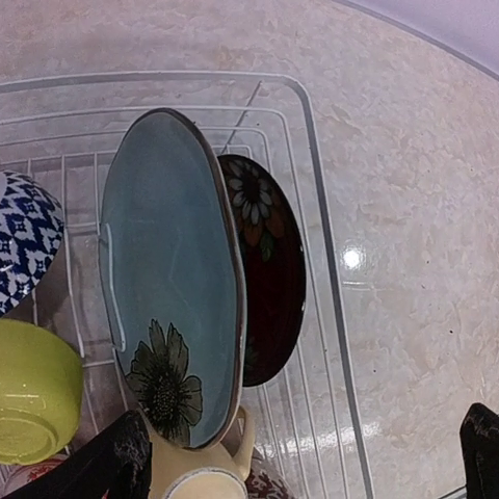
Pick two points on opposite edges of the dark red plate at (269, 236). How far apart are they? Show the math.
Real size ≈ 12.5 cm
Edges: (256, 163), (279, 370)
Size in the image = √((279 - 256)² + (370 - 163)²) = 208 px
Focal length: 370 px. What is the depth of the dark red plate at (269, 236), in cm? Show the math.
Distance = focal length · real size / size in the image = 370 · 12.5 / 208 = 22.2 cm
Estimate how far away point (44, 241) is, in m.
0.184
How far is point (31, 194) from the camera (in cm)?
18.3
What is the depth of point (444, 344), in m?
0.432
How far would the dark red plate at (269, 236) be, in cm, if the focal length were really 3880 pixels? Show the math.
Distance = focal length · real size / size in the image = 3880 · 12.5 / 208 = 233.2 cm
